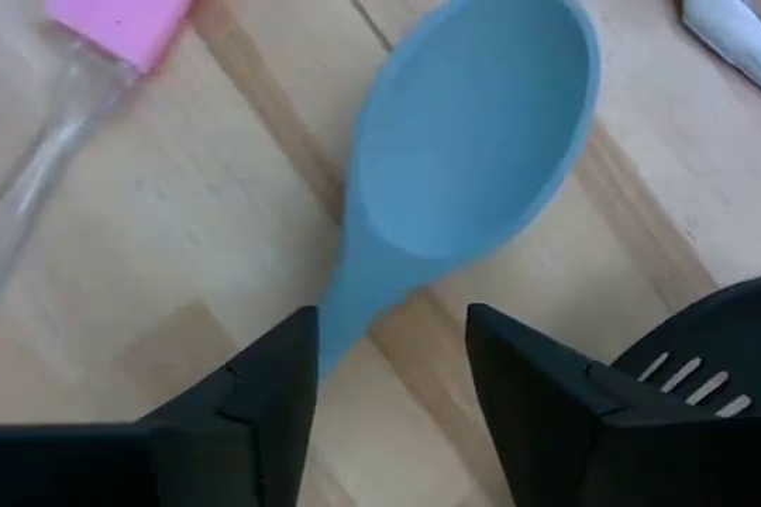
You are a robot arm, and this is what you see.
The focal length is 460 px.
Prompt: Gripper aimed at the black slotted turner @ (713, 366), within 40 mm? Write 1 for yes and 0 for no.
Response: 0

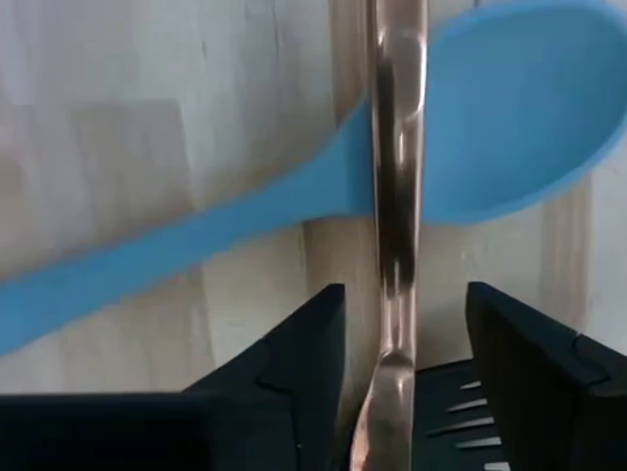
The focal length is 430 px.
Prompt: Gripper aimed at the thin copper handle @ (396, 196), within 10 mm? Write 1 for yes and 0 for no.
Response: 0

